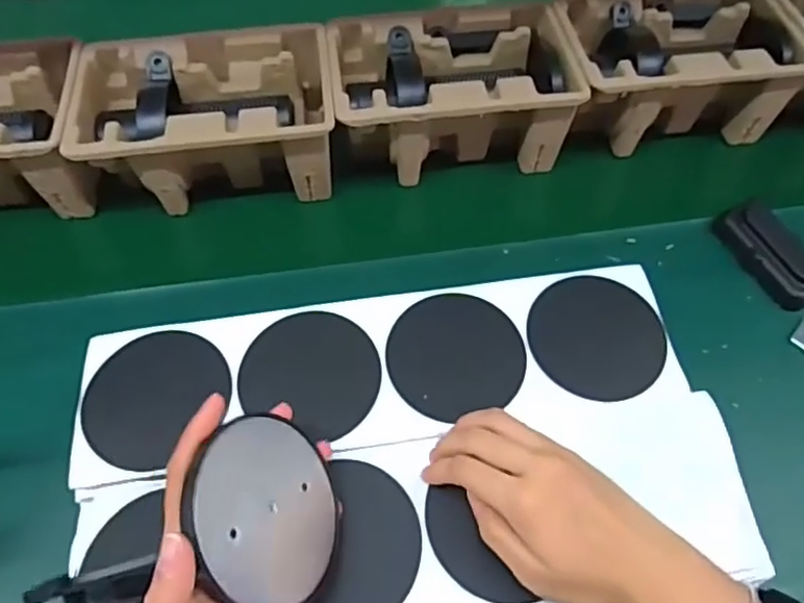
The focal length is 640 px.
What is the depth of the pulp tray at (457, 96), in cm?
62.8
